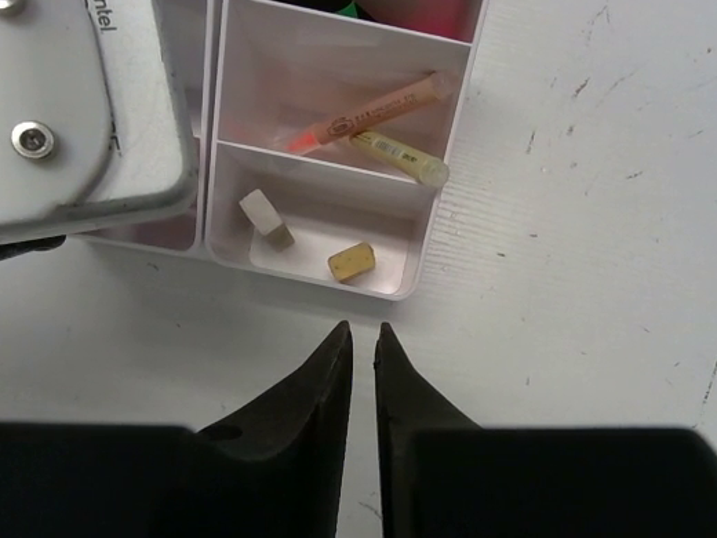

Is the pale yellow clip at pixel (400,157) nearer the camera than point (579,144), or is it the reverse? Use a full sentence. Of the pale yellow clip at pixel (400,157) and point (579,144), the lower depth value goes to the pale yellow clip at pixel (400,157).
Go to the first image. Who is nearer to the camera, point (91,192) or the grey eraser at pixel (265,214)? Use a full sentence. In the depth comparison of point (91,192) and the grey eraser at pixel (265,214), the closer one is point (91,192).
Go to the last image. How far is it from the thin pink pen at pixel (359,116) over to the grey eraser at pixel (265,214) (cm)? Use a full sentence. The real-world distance between the thin pink pen at pixel (359,116) and the grey eraser at pixel (265,214) is approximately 6.3 cm.
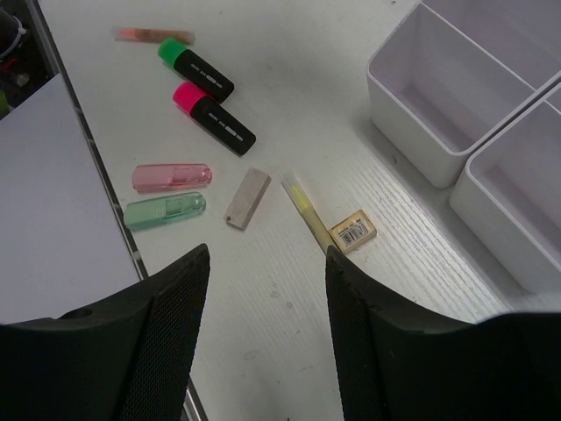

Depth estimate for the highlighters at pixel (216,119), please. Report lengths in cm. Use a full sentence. The camera sees the highlighters at pixel (216,119) at a depth of 33.4 cm.
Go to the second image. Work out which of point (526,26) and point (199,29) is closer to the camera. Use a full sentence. Out of point (526,26) and point (199,29), closest to the camera is point (526,26).
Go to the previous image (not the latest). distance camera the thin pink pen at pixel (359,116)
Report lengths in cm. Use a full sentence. The thin pink pen at pixel (359,116) lies at roughly 25.3 cm from the camera.
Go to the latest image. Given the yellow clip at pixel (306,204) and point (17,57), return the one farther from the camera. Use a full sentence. Measured from the camera, the farther of the yellow clip at pixel (306,204) and point (17,57) is point (17,57).
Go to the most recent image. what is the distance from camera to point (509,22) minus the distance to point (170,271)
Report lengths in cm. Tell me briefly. The extra depth of point (509,22) over point (170,271) is 12.0 cm.
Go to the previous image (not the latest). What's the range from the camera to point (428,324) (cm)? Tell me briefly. The photo places point (428,324) at a depth of 30.6 cm.
